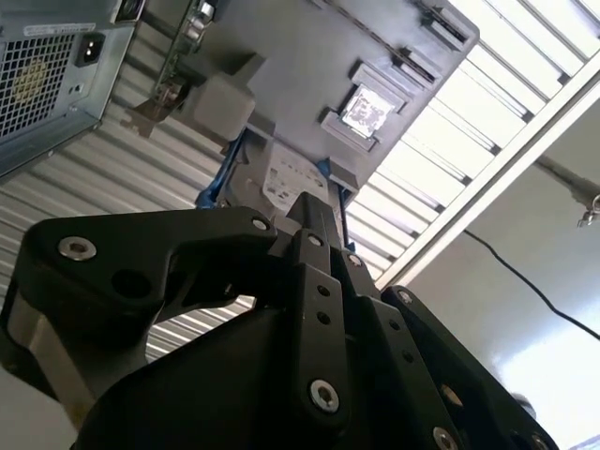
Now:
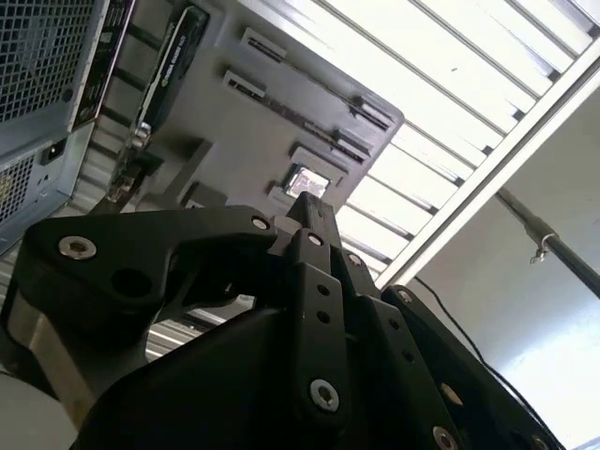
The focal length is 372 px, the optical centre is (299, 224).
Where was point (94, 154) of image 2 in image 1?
[129, 70]
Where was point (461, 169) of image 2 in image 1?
[532, 101]
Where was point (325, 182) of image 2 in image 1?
[387, 107]
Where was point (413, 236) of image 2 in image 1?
[471, 180]
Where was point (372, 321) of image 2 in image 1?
on the gripper
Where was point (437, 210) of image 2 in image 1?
[500, 149]
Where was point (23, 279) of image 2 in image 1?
on the gripper
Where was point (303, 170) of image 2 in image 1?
[364, 92]
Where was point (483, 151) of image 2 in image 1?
[558, 80]
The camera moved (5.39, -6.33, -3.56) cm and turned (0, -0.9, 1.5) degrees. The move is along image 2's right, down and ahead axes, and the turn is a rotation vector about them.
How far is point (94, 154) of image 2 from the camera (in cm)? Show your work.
Match in image 1: (129, 70)
Lens distortion: small
Corrected for the turn = (129, 70) rotated by (0, 0.9, -1.5) degrees = (132, 75)
Shift in y = 75 - 154 = -79 px
Pixels from centre = 75 - 224 = -149 px
Depth = (focal length · move down - pixels from centre · move ahead) / shift = (372 · (-6.33) - (-149) · (-3.56)) / (-79) = (-2354.76 - 530.44) / (-79) = -2885.2 / (-79) = 36.5 cm
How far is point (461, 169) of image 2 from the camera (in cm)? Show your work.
Match in image 1: (532, 101)
Lens distortion: small
Corrected for the turn = (532, 101) rotated by (0, 0.9, -1.5) degrees = (537, 94)
Shift in x = 537 - 461 = 76 px
Pixels from centre = 537 - 299 = 238 px
Depth = (focal length · move right - pixels from centre · move ahead) / shift = (372 · 5.39 - 238 · (-3.56)) / 76 = (2005.08 - (-847.28)) / 76 = 2852.36 / 76 = 37.5 cm
